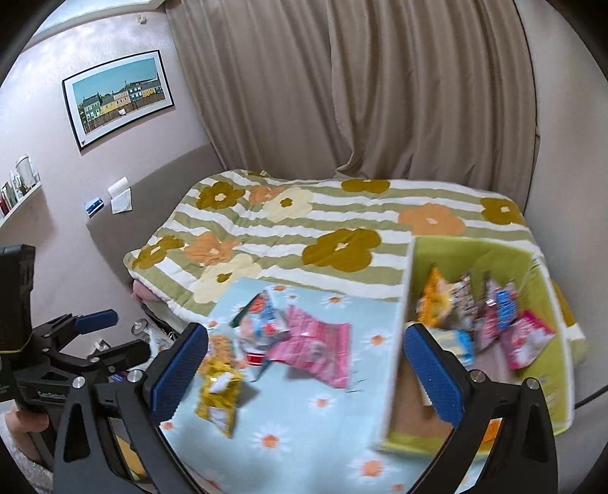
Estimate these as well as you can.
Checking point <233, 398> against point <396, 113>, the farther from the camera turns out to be point <396, 113>.
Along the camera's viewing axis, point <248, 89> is 48.5 inches out.
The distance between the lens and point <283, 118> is 51.1 inches.
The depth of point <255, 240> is 39.1 inches.
